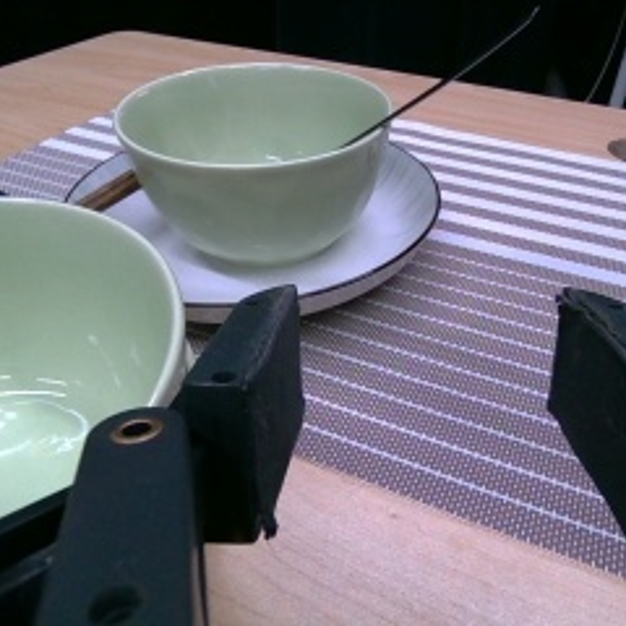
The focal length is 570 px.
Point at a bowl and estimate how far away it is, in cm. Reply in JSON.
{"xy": [236, 134], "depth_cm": 30.3}
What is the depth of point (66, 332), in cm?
16.4
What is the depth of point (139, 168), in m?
0.226
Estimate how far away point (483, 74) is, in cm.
202.0
